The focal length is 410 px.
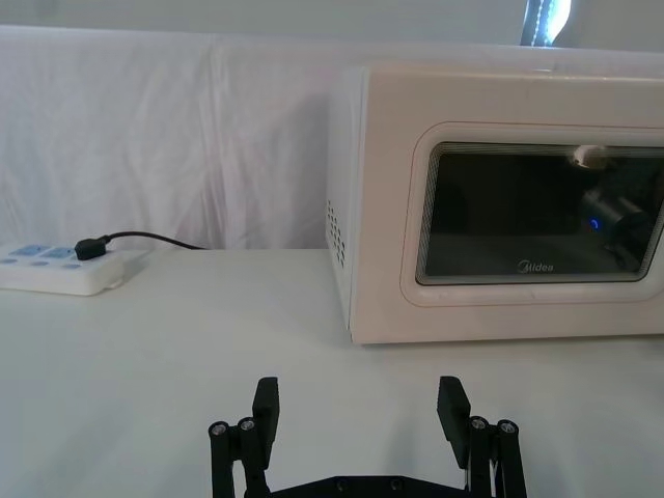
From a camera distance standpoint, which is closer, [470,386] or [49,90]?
[470,386]

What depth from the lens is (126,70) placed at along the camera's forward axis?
595 mm

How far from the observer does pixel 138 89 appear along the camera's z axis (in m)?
0.60

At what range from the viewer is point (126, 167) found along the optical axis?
64.3 centimetres

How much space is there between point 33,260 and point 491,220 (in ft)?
1.73

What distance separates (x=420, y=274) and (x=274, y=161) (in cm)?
37.3

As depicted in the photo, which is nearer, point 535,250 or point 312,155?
point 535,250

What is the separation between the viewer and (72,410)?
31.1 centimetres

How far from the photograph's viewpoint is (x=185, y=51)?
592 millimetres

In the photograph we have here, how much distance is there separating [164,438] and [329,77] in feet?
1.73

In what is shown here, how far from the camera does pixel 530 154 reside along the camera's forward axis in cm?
33.5

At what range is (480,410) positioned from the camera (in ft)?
1.06

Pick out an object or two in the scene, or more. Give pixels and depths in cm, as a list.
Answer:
- white power strip (57, 268): 48.1 cm

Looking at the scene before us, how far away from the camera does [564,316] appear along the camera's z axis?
0.40 metres

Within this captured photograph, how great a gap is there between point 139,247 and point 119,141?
168 millimetres

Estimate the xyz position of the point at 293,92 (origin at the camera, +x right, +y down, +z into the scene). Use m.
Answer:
(-0.065, -0.238, 0.623)

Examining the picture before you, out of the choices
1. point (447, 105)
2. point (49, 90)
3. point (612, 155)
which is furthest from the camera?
point (49, 90)

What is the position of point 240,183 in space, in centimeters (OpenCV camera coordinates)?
(-15.4, -10.7, 66.4)
